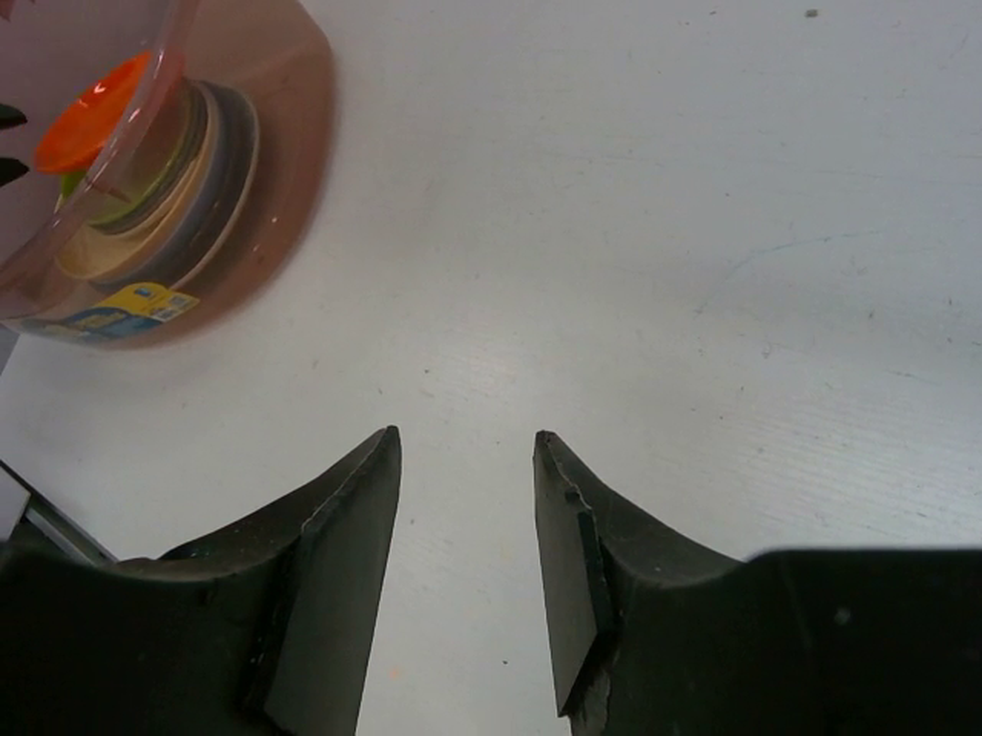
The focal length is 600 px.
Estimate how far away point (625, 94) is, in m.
0.372
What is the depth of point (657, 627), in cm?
5.1
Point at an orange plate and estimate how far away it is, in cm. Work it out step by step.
Position in the image: (69, 157)
Edges: (53, 172), (127, 60)
Apparent span = √((127 - 53)² + (172 - 60)²) = 134 px
Actual span ≈ 11.1 cm
Depth = focal length × actual span / apparent span = 600 × 11.1 / 134 = 49.7 cm
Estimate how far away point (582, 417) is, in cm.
32.8
